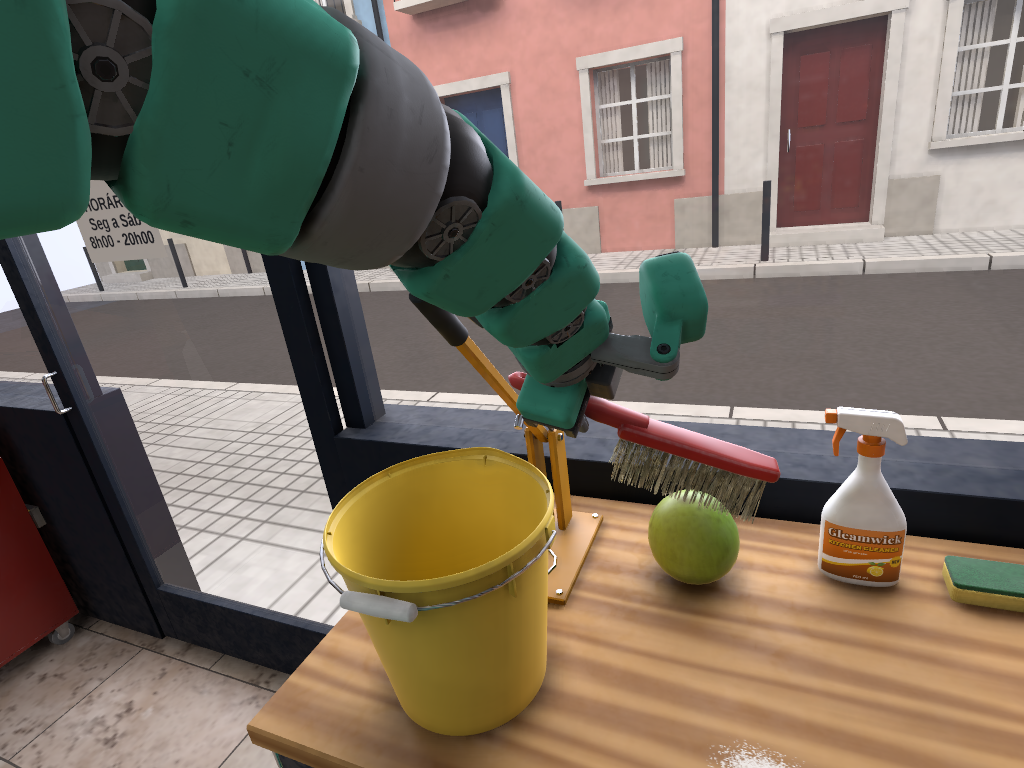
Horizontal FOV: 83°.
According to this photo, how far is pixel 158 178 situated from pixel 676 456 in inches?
20.18

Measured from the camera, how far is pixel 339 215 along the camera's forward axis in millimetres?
208

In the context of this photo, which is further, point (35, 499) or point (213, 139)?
point (35, 499)

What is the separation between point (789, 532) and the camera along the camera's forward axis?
38.73 inches

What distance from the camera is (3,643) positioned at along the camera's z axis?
2.036m

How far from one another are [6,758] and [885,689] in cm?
242.2

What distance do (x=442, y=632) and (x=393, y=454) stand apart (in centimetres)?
76.8

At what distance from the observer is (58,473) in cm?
202.2

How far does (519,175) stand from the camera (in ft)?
0.870

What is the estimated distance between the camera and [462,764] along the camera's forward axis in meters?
0.677

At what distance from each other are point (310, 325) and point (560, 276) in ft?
3.676

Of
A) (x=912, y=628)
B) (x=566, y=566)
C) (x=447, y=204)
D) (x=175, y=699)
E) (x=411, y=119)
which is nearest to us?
(x=411, y=119)

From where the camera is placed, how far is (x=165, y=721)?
1.854 m

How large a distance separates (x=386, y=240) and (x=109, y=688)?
97.90 inches

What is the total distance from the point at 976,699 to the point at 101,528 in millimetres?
2418

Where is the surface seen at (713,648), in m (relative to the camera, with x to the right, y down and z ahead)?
(0.271, 0.355, 0.784)

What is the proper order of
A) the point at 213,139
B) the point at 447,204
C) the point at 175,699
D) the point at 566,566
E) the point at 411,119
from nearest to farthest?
the point at 213,139, the point at 411,119, the point at 447,204, the point at 566,566, the point at 175,699

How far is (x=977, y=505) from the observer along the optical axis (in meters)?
0.906

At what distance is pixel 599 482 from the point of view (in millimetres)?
1163

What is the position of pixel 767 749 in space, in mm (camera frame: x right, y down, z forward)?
(284, 407, 649)

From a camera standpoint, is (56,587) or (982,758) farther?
(56,587)

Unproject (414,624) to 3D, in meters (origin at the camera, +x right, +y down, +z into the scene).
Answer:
(-0.103, 0.255, 0.618)

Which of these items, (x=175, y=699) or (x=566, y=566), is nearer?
(x=566, y=566)
